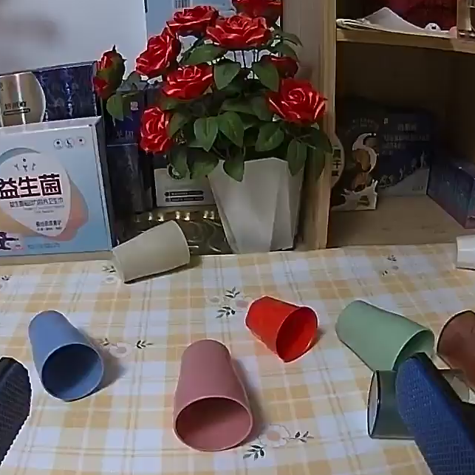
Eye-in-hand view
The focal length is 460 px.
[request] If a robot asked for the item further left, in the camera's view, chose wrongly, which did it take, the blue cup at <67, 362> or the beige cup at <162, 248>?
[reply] The beige cup.
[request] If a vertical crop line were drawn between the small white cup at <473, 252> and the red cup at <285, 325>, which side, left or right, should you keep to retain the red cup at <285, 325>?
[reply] Left.
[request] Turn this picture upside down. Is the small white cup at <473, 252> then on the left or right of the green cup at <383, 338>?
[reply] Left.
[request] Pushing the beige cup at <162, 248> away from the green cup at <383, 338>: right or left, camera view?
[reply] Left.
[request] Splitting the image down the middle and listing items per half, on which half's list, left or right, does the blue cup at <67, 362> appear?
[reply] Left.
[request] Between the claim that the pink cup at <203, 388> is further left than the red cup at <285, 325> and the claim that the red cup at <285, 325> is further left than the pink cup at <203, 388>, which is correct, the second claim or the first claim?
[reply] The first claim.
